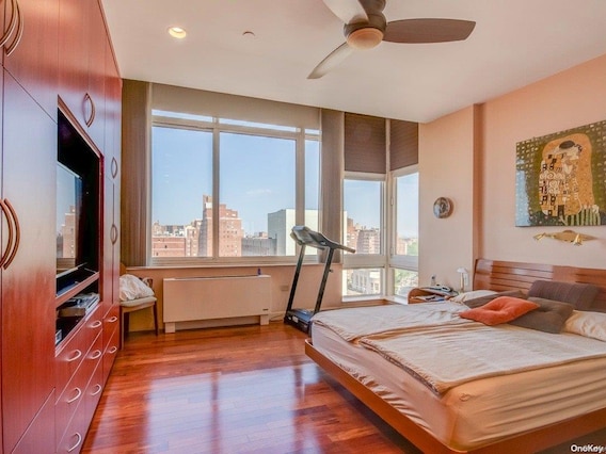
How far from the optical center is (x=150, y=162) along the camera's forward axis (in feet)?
13.9

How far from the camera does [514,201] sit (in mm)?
3732

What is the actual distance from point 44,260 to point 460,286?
4.25 meters

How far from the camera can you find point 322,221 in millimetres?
5057

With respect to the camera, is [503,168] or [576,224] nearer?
[576,224]

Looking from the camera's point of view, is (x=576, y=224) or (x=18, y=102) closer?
(x=18, y=102)

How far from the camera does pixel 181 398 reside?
2.53m

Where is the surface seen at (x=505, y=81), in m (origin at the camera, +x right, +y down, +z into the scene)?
(2.04, -1.47, 3.52)

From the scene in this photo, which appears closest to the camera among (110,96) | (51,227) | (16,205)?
(16,205)

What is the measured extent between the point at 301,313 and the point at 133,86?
3.53m

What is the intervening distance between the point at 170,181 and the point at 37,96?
327cm

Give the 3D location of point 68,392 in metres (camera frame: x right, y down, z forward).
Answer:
(-1.13, 0.80, 1.58)

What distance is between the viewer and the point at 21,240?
3.47 feet

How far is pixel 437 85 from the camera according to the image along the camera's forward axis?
142 inches

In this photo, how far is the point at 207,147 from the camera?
457 centimetres

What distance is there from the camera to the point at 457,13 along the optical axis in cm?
245

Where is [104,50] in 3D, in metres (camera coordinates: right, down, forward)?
(-1.45, -1.29, 2.41)

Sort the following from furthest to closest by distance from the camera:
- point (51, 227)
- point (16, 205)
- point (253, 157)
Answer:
point (253, 157)
point (51, 227)
point (16, 205)

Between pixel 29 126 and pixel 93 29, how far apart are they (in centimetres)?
135

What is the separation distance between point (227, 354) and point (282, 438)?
5.03 ft

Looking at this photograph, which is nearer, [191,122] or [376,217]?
[191,122]

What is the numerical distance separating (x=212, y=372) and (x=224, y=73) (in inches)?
112

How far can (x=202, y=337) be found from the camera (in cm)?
397
